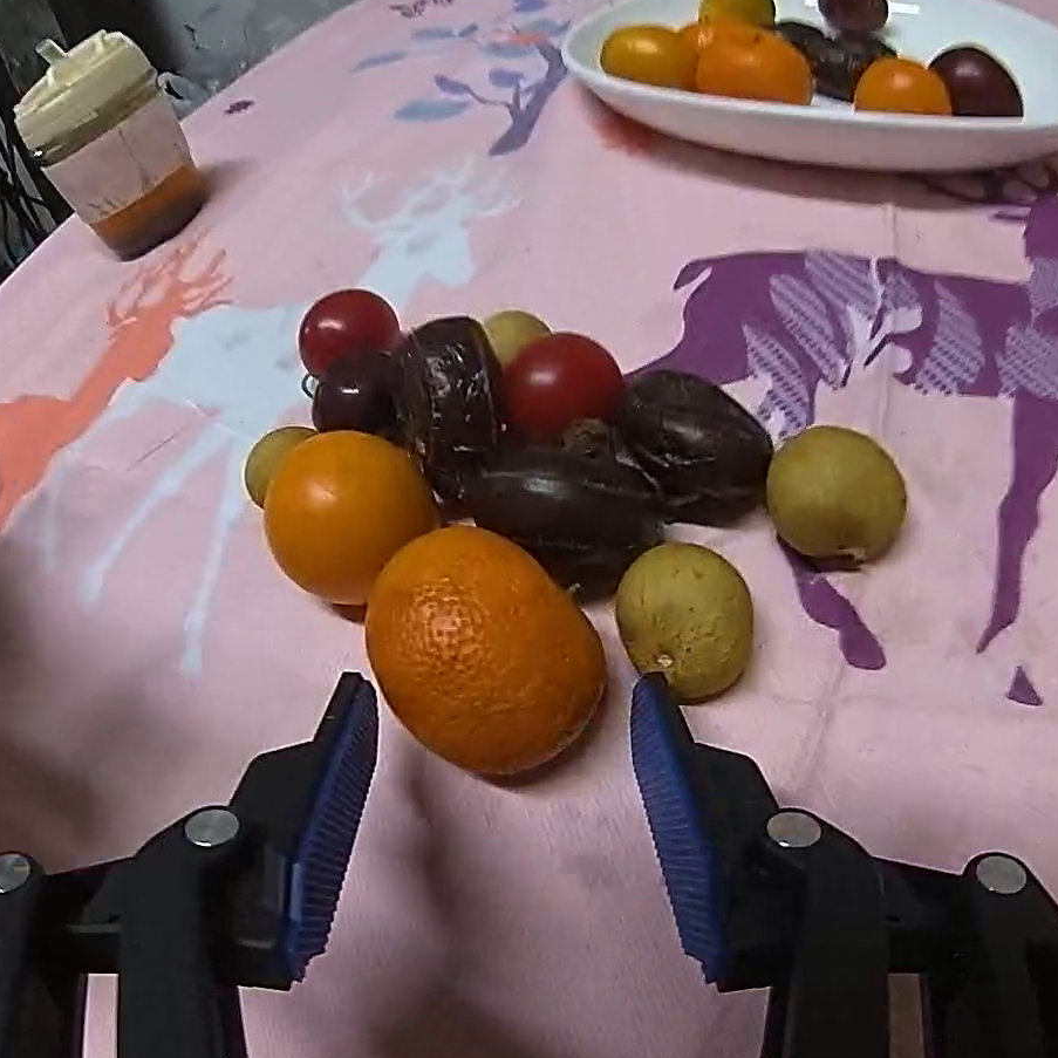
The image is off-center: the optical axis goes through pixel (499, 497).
<question>What is the 3D position of the tangerine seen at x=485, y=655 relative to the camera, given as x, y, z in centimetres with axes x right, y forward, z up?</question>
<answer>(-0.3, 10.7, -2.2)</answer>
